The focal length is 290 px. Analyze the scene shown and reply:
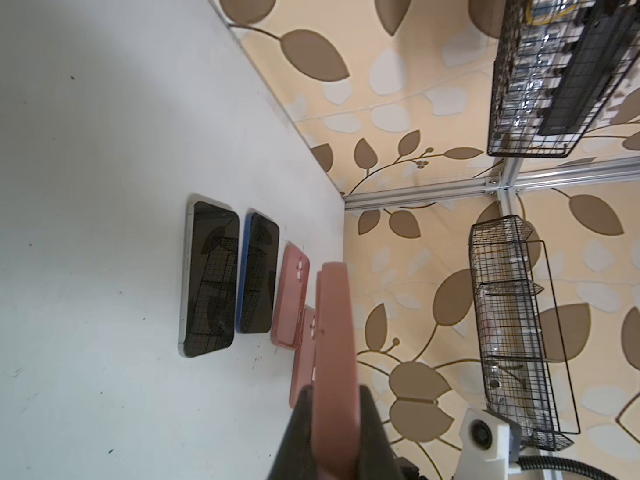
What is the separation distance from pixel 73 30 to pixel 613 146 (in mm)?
877

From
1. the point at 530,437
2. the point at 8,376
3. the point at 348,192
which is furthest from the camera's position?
the point at 348,192

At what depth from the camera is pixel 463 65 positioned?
44.5 centimetres

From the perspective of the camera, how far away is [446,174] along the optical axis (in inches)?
28.20

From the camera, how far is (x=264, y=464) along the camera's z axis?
0.395 meters

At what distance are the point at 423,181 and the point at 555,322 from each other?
411 millimetres

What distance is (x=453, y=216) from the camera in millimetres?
754

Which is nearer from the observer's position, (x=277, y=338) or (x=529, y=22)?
(x=529, y=22)

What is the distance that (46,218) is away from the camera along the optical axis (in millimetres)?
201

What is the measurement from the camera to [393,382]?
0.688 meters

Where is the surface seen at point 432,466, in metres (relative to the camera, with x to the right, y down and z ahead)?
(0.238, 0.445, 0.610)

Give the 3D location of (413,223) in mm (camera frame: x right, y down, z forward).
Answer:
(258, -41, 790)

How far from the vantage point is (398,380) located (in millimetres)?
685

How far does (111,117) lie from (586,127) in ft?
1.498

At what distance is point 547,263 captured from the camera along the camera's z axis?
629mm

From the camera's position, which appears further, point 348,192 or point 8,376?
point 348,192

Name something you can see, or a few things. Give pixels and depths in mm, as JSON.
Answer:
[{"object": "blue-edged phone", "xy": [256, 274], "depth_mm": 395}, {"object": "silver-edged phone", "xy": [210, 283], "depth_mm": 318}]

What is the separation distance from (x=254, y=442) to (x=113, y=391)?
0.215 m
